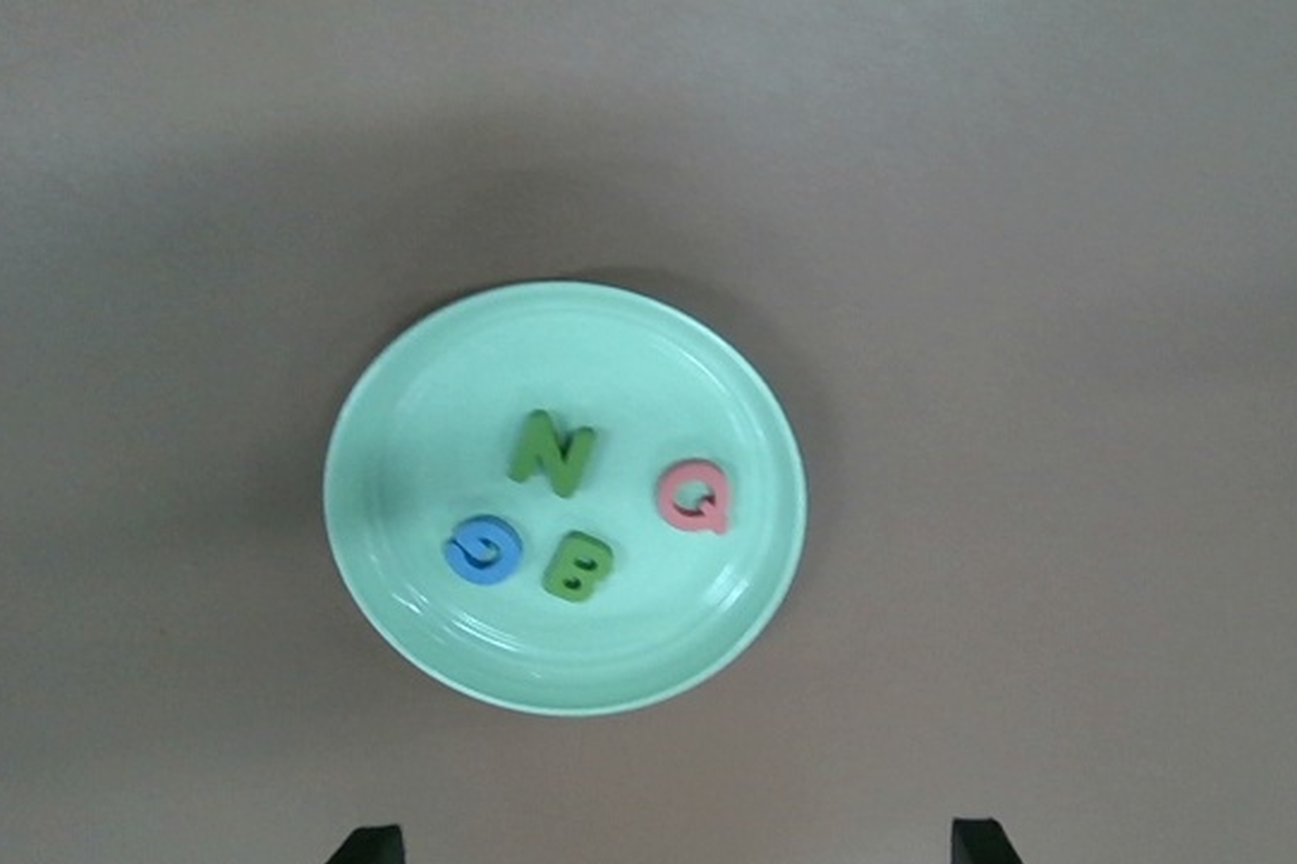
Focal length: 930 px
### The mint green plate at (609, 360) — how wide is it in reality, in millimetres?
197 mm wide.

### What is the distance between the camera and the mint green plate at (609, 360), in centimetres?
Depth: 38.4 cm.

